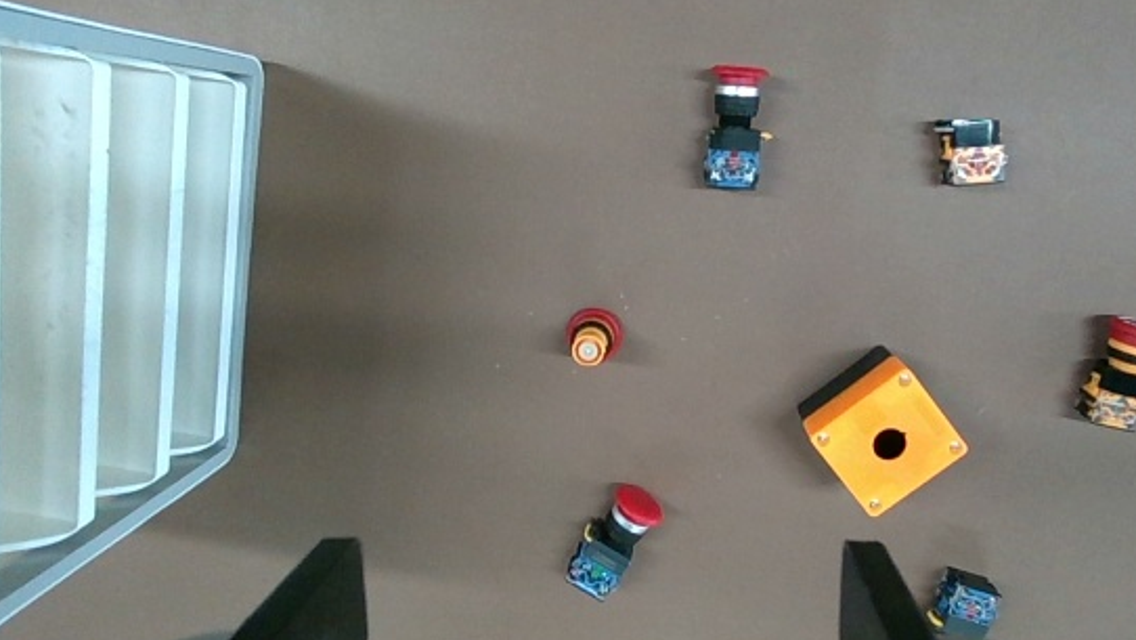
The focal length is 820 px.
Question: camera to the red-capped button at (x=638, y=506) distance pls
Answer: 57.3 cm

Question: Check whether the width of the orange box at (x=877, y=427) is under 10 cm.
Answer: yes

Question: Find the distance between the orange box at (x=877, y=427) and the camera.
Answer: 52.0 cm

